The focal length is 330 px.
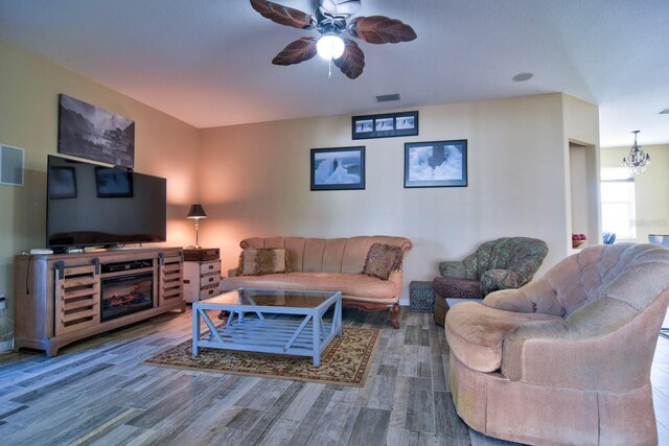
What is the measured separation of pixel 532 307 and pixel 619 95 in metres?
3.47

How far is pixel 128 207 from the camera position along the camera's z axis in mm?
3479

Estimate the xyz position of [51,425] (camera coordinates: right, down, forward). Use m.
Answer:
(-1.43, 1.03, 1.66)

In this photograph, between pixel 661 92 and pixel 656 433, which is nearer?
pixel 656 433

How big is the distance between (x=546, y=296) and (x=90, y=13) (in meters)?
3.80

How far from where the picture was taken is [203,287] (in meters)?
4.34

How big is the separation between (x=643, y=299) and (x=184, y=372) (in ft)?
8.61

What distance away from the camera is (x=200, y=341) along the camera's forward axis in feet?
8.57

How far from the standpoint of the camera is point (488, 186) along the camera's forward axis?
4109 mm

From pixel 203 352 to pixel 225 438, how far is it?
1.22 meters

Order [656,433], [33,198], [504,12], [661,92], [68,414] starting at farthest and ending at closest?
1. [661,92]
2. [33,198]
3. [504,12]
4. [68,414]
5. [656,433]

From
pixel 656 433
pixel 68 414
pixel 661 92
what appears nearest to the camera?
pixel 656 433

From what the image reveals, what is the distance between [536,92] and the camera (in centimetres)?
389

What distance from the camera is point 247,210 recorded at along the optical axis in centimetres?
500

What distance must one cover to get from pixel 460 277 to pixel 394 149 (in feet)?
6.09

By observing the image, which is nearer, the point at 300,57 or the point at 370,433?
the point at 370,433

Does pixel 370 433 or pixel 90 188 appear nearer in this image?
pixel 370 433

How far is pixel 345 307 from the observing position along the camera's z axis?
3.73m

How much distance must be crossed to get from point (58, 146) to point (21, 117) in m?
0.35

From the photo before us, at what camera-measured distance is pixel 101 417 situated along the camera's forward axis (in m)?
1.72

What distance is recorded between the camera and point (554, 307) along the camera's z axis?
6.91ft

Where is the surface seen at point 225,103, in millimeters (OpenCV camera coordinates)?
(-1393, -1520, 4168)

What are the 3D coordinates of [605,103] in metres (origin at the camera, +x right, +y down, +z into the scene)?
(3.49, -1.53, 4.20)
